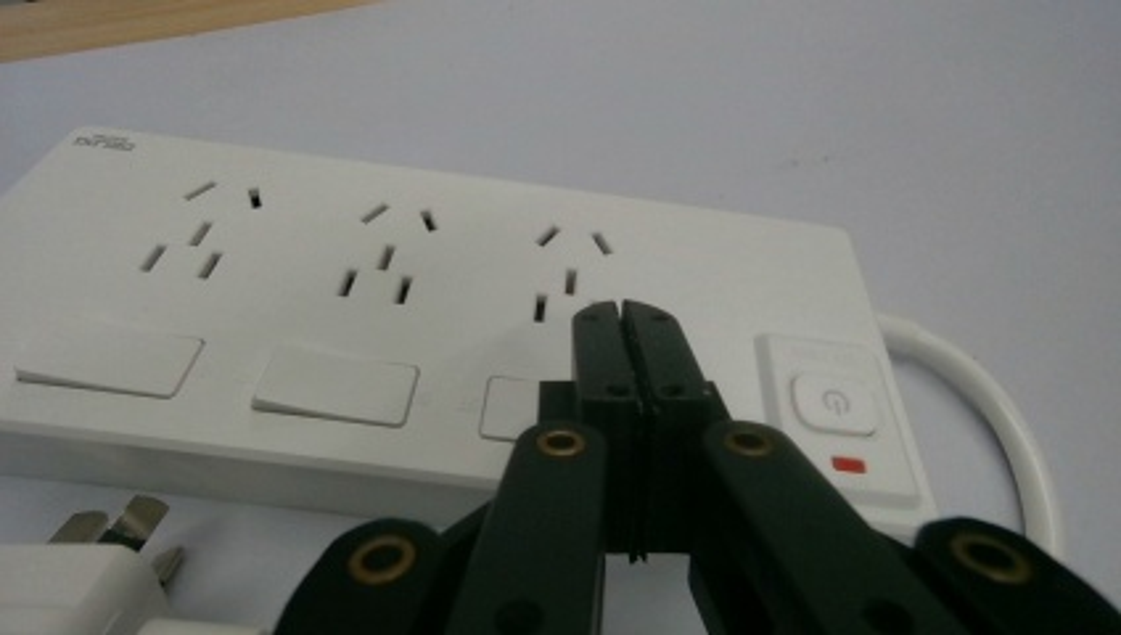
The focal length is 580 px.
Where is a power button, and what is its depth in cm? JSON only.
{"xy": [834, 403], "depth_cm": 12.1}
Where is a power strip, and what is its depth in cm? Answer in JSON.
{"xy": [286, 316], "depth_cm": 12.3}
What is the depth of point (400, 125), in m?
0.209
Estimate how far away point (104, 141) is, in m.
0.150
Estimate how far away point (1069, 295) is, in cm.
18.8
